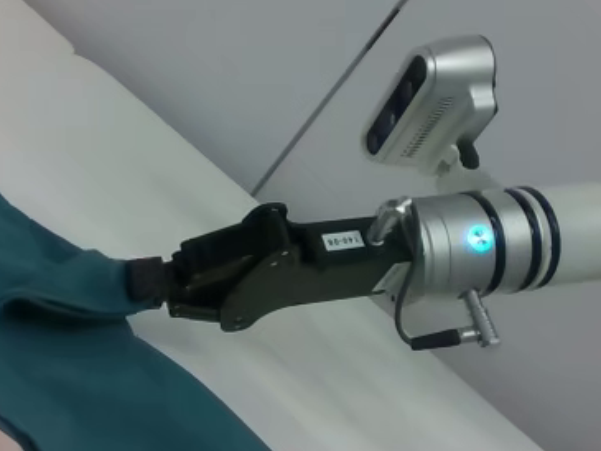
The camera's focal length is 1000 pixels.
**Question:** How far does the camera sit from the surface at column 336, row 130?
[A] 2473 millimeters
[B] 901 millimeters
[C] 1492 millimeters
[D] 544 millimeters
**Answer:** B

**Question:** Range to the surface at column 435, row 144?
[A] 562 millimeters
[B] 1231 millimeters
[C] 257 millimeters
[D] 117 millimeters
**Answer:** A

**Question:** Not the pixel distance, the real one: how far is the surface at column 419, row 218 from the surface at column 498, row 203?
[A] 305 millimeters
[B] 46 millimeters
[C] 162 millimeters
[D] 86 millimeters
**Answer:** B

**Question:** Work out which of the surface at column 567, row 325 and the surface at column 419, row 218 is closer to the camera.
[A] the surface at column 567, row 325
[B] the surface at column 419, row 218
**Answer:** B

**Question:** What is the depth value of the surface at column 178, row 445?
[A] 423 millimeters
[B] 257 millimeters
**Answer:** A

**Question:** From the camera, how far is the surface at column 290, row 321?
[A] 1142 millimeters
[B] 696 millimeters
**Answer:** B

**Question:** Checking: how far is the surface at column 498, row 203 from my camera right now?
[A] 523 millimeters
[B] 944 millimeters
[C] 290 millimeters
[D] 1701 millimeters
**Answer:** A

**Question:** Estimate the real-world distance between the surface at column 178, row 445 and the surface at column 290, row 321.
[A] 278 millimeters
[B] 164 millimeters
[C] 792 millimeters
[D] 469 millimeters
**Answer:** A

